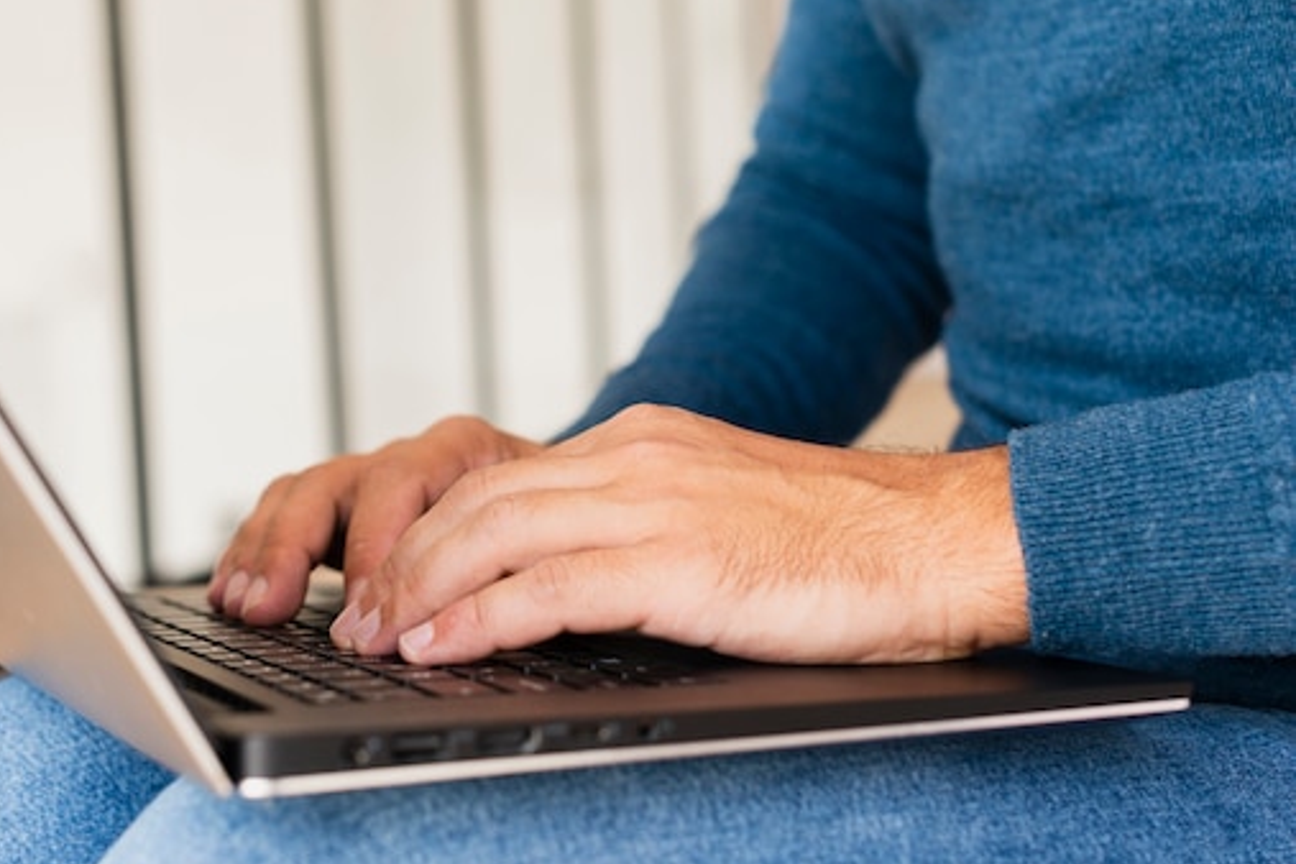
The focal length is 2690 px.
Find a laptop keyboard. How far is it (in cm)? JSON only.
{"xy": [389, 676], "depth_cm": 69.5}
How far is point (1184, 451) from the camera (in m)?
0.722
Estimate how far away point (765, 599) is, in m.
0.712
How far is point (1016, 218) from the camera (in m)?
0.937
